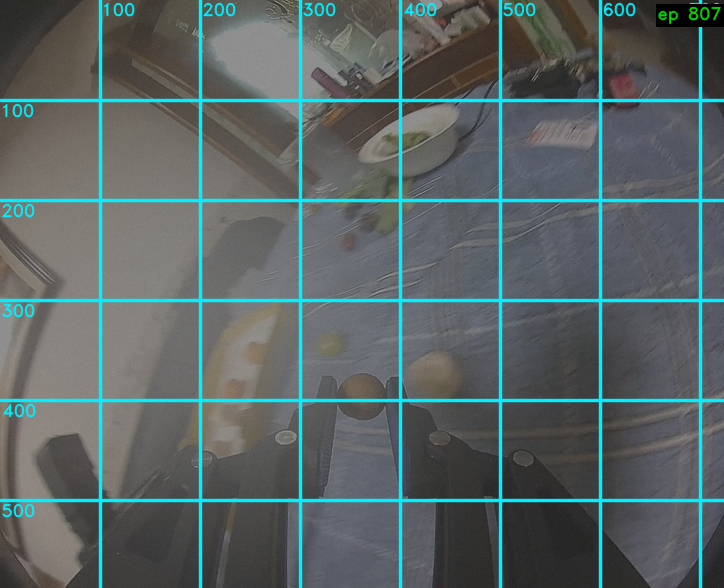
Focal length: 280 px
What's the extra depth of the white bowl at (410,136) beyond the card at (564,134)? The depth of the white bowl at (410,136) exceeds that of the card at (564,134) by 5.6 inches.
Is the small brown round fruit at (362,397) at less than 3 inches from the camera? no
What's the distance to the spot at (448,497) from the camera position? The distance between the lens and the spot at (448,497) is 2.2 inches.
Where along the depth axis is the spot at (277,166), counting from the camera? Along the camera's viewing axis, the spot at (277,166) is 57.6 inches out.
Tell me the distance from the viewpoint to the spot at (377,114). The distance between the camera and the spot at (377,114) comes out to 34.8 inches.
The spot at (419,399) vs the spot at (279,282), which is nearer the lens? Out of the spot at (419,399) and the spot at (279,282), closest to the camera is the spot at (419,399).
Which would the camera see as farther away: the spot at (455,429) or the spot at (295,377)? Comparing the spot at (455,429) with the spot at (295,377), the object at greater depth is the spot at (295,377).
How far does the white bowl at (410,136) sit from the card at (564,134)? The distance separating the card at (564,134) and the white bowl at (410,136) is roughly 8.3 inches.
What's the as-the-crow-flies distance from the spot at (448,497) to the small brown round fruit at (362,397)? A string stretched from the spot at (448,497) to the small brown round fruit at (362,397) would measure 2.5 inches.
